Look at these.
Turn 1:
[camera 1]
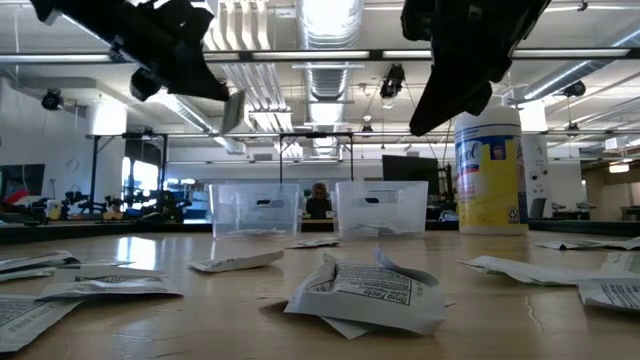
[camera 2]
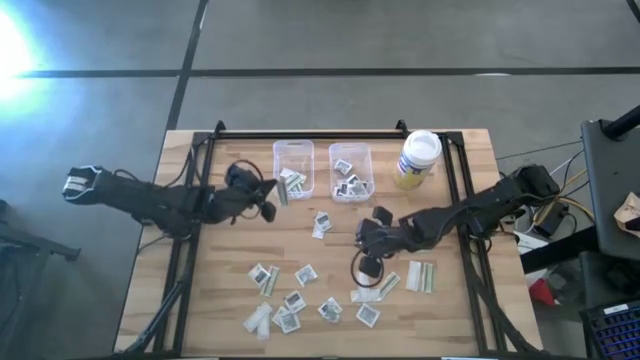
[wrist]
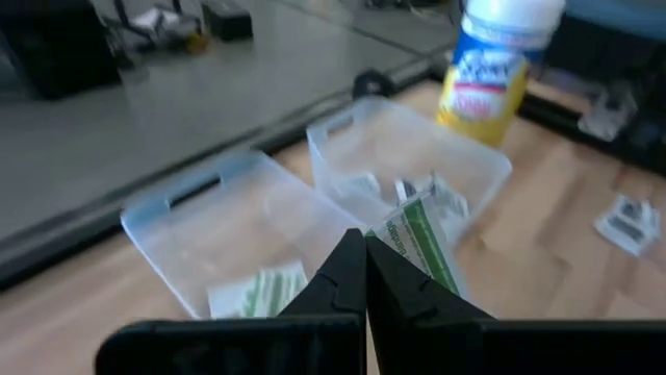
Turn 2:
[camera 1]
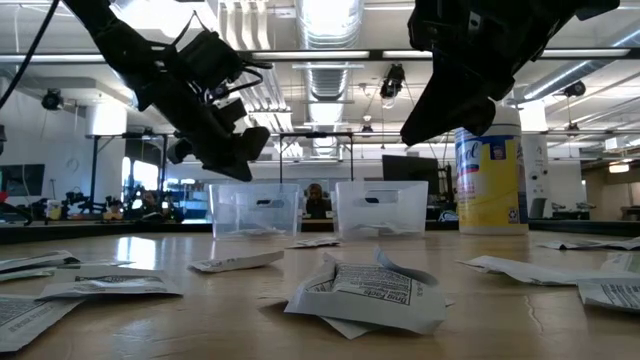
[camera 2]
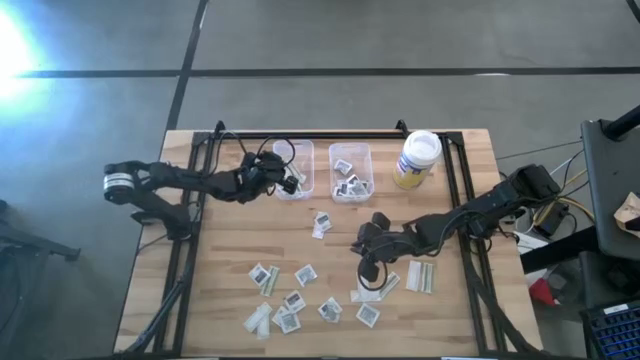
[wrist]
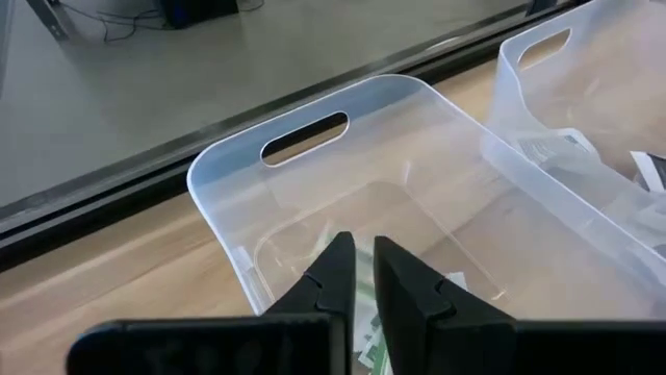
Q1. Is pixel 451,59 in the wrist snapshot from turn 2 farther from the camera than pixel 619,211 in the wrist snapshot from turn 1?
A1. No.

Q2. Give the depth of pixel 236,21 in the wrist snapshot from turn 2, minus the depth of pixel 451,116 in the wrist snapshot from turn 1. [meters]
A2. 1.764 metres.

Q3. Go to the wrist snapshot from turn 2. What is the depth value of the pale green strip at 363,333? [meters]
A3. 0.178 metres.

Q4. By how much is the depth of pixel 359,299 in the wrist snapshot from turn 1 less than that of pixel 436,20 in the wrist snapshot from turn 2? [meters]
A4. 2.067 metres.

